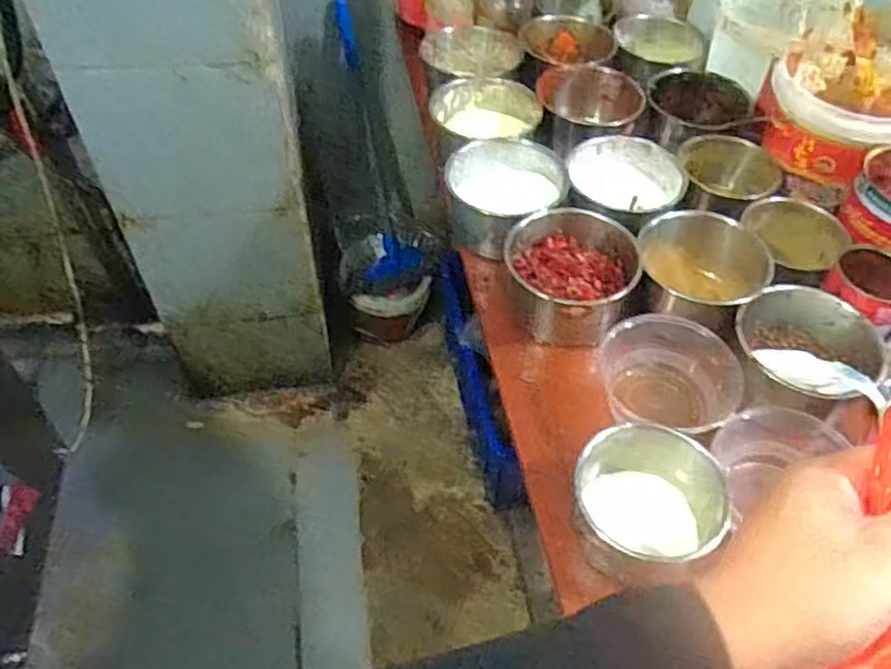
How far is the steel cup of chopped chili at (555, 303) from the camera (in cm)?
97.8
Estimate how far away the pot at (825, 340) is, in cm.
88.8
